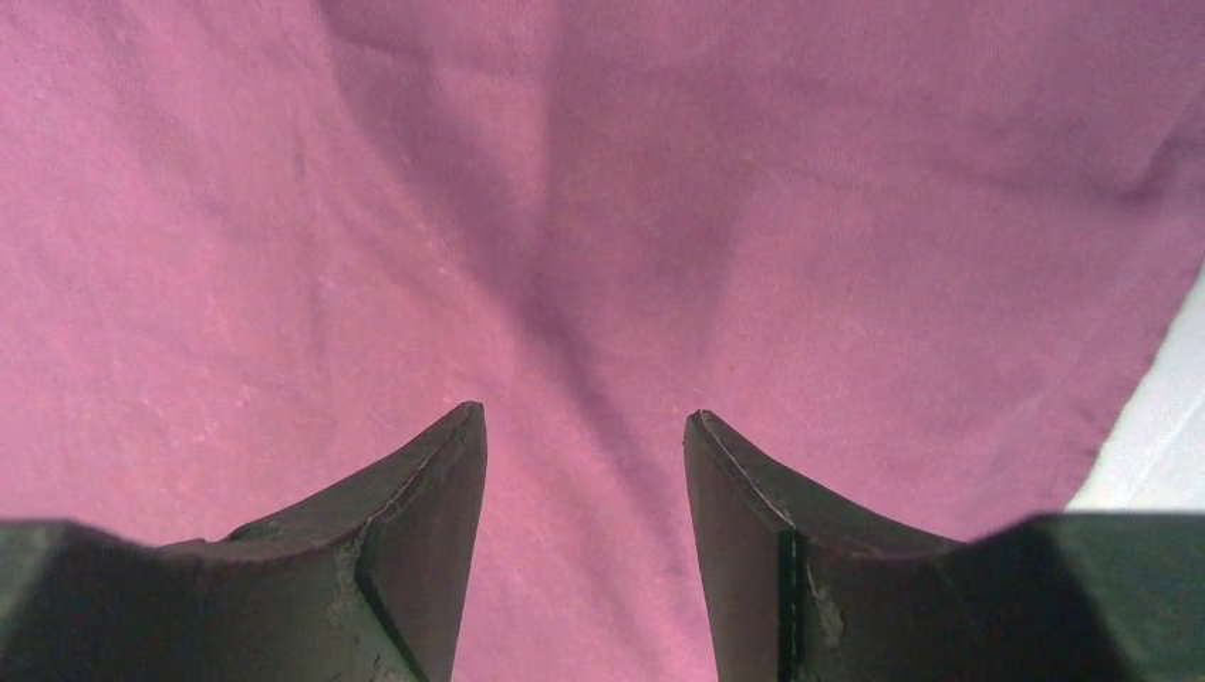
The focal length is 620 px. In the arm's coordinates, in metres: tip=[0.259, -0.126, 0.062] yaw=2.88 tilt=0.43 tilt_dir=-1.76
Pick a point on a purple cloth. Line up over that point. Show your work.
Purple cloth: pixel (817, 219)
Spot straight below the gripper: (590, 332)
Gap right in the picture ≈ 0.066 m
Gap up in the picture ≈ 0.038 m
Picture right, in the arm's axes = (cos(yaw), sin(yaw)) = (cos(2.88), sin(2.88)) = (-0.966, 0.259)
Picture up, in the arm's axes = (-sin(yaw), cos(yaw)) = (-0.259, -0.966)
Move = gap right · picture right + gap up · picture up = 0.066 · (-0.966, 0.259) + 0.038 · (-0.259, -0.966) = (-0.074, -0.020) m
New position = tip + move = (0.259, -0.126) + (-0.074, -0.020) = (0.185, -0.146) m
Length of the move = √((-0.074)² + (-0.020)²) = 0.077 m
Lined up before the move (within 0.02 m)? 0.077 ≥ 0.02, so no
